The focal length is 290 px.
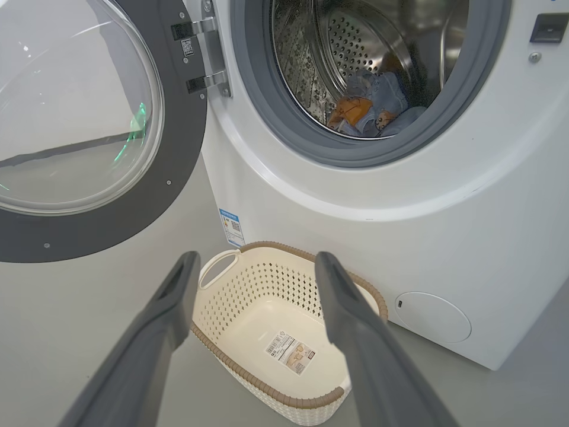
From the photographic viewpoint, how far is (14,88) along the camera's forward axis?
0.291 metres

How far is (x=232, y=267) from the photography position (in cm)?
53.1

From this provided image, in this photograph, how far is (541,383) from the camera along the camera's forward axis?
0.447 m

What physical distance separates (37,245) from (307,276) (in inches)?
16.79

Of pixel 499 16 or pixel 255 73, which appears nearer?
pixel 499 16

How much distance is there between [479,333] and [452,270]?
0.109 metres

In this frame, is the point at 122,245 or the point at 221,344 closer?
the point at 221,344

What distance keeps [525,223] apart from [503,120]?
4.19 inches

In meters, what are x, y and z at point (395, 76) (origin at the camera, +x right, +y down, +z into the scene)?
(0.223, -0.276, 0.605)

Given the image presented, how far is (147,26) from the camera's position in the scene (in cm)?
35.5

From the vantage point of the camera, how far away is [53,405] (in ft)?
1.487

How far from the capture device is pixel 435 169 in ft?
1.169

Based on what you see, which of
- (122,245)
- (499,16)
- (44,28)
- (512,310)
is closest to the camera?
(499,16)

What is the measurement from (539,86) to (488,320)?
28.9 cm

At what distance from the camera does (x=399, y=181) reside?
39.0 centimetres

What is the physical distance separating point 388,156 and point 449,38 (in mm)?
370

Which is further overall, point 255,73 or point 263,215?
point 263,215

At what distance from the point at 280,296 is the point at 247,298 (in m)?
0.067

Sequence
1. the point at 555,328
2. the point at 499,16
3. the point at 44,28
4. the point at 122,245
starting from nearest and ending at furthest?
the point at 499,16 < the point at 44,28 < the point at 555,328 < the point at 122,245

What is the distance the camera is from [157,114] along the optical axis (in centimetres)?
41.0

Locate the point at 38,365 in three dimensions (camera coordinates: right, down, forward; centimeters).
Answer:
(-49.6, 31.0, 51.6)

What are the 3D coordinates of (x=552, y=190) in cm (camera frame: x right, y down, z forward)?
(24.5, -2.1, 28.5)

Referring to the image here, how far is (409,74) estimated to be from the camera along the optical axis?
2.049 ft
